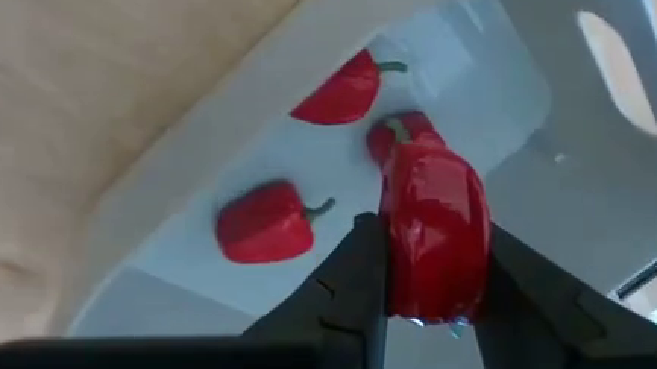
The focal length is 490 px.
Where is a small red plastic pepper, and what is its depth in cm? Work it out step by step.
Pixel: (264, 234)
Edges: (219, 241), (334, 202)
Size in pixels = √((334 − 219)² + (241 − 202)²) = 121 px
Real size ≈ 4.9 cm
Depth = focal length × real size ÷ size in pixels = 490 × 4.9 ÷ 121 = 19.8 cm
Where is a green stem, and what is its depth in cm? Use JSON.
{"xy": [313, 211], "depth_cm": 20.9}
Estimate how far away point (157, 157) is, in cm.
16.2
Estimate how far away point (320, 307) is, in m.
0.065
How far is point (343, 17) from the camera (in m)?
0.128
